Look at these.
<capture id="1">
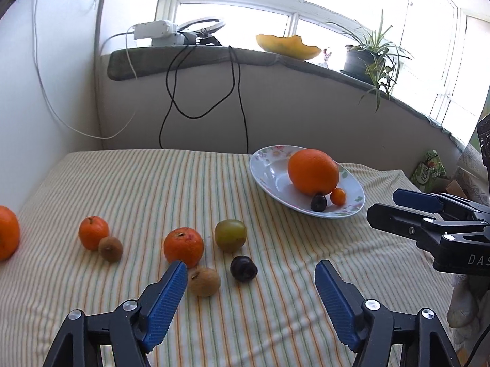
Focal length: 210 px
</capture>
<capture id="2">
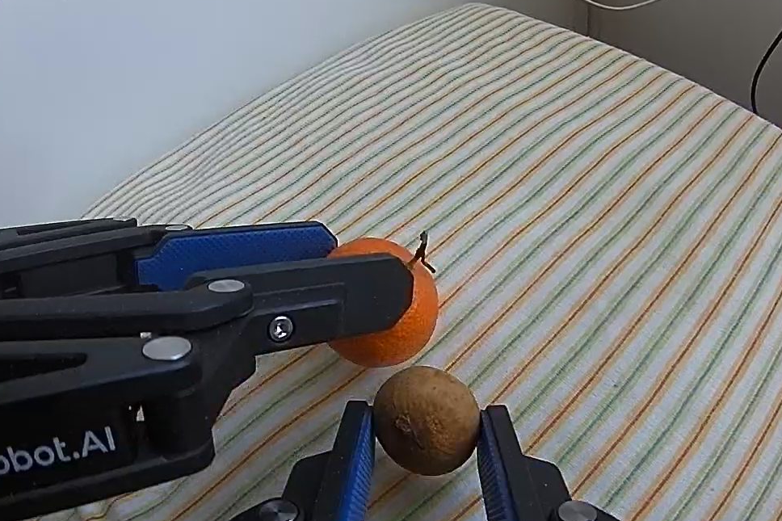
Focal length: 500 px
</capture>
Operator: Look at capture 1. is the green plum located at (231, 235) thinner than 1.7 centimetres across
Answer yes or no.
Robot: no
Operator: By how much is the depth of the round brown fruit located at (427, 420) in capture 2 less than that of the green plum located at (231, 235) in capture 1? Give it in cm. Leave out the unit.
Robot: 9
